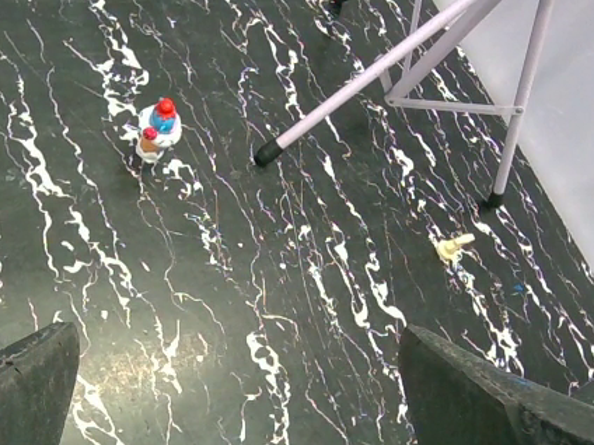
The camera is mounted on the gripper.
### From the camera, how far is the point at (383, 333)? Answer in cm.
Approximately 58.4 cm

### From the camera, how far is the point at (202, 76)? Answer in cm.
Approximately 62.4 cm

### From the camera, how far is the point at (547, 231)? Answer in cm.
Approximately 82.1 cm

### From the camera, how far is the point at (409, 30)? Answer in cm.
Approximately 89.9 cm

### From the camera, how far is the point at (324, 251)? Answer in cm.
Approximately 59.5 cm

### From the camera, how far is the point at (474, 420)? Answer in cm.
Approximately 10.3 cm

